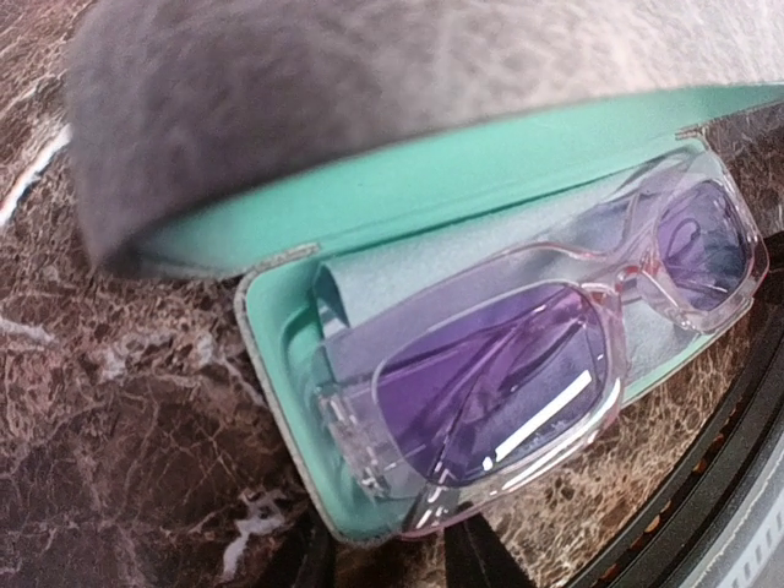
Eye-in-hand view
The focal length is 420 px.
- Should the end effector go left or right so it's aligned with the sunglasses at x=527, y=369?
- Right
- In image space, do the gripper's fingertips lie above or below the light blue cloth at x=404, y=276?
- Below
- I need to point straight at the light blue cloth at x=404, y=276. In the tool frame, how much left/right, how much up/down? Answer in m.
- 0.002 m to the right / 0.058 m up
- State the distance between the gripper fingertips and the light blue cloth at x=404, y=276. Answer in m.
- 0.059 m
